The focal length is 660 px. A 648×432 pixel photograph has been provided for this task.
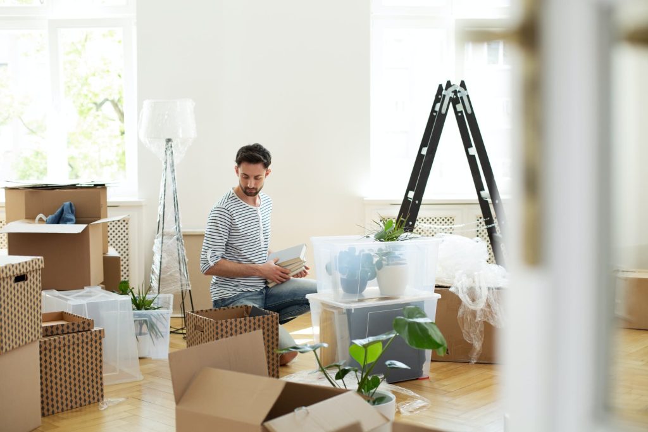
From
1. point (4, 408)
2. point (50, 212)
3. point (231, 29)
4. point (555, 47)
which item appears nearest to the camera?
point (555, 47)

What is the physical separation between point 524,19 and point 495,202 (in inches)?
119

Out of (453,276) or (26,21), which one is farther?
(26,21)

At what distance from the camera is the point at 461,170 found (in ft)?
15.1

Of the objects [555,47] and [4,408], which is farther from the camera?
[4,408]

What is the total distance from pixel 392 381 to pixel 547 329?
2.25 meters

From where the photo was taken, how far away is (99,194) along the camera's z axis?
3.30 metres

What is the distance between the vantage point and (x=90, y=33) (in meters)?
4.46

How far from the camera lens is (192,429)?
144 cm

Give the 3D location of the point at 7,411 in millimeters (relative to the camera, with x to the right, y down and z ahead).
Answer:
(-1010, 624, 2094)

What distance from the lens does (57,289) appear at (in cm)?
306

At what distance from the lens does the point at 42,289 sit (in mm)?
3021

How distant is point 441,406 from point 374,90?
2642 mm

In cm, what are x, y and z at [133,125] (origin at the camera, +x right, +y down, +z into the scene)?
(-129, -61, 443)

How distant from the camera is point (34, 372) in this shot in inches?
87.7

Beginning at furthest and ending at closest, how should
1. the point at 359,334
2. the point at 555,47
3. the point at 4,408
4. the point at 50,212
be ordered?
the point at 50,212 → the point at 359,334 → the point at 4,408 → the point at 555,47

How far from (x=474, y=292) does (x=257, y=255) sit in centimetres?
101

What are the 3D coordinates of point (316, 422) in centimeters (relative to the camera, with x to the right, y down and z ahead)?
(-2, 41, 130)

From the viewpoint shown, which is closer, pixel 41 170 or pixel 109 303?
pixel 109 303

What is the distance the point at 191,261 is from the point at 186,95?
3.53 ft

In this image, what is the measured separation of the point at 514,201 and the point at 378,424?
934 mm

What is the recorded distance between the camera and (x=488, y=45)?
1.93 feet

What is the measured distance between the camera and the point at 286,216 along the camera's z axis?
14.3 feet
